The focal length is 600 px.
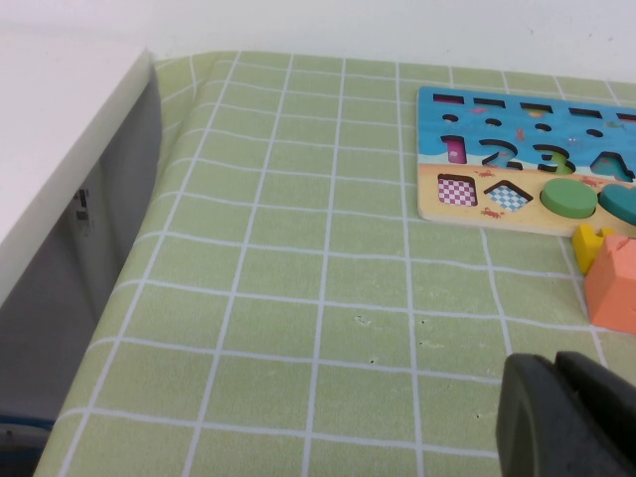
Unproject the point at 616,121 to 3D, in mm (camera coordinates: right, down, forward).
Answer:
(256, -106, 527)

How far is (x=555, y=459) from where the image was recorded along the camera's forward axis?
0.255 ft

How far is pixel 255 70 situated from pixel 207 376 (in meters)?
0.366

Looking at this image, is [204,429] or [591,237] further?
[591,237]

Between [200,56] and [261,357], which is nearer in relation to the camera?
[261,357]

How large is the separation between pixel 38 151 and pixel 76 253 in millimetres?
285

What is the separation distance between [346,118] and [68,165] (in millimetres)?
227

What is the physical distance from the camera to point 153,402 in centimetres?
28.9

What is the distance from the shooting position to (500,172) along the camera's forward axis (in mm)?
452

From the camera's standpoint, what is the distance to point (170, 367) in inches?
12.04

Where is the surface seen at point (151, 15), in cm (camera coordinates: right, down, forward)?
(-16.6, -22.6, 60.0)

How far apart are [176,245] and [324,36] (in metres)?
0.320

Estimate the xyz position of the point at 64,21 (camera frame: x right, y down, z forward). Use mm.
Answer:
(-255, -222, 607)

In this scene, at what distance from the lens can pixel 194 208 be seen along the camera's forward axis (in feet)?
1.353

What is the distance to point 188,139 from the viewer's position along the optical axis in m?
0.482

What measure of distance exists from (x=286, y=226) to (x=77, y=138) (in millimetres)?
178

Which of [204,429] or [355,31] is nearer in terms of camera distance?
[204,429]

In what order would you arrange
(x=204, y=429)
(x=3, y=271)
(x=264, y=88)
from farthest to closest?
(x=264, y=88) > (x=3, y=271) > (x=204, y=429)

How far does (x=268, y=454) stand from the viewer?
27.1 centimetres

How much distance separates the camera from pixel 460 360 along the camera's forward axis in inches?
12.62

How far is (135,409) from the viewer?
28.6 centimetres

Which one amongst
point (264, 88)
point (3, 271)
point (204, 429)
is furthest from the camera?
point (264, 88)

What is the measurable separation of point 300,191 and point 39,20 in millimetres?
367
